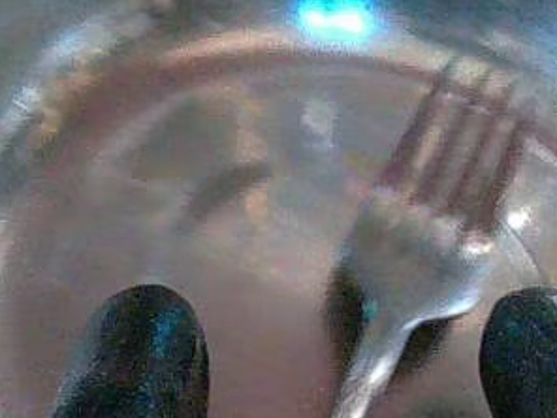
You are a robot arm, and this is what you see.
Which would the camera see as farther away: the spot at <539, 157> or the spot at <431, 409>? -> The spot at <539, 157>
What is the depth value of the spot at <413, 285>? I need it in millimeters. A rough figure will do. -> ~129 millimetres
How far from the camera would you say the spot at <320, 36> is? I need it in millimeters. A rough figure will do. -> ~164 millimetres
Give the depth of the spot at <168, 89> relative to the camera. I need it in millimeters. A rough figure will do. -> ~154 millimetres
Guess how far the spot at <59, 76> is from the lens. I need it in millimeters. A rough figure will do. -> ~142 millimetres
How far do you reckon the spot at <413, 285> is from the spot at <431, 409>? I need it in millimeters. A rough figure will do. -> ~22 millimetres
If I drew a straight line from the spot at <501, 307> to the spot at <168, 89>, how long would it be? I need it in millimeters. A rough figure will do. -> ~84 millimetres
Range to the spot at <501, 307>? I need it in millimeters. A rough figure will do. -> ~98 millimetres
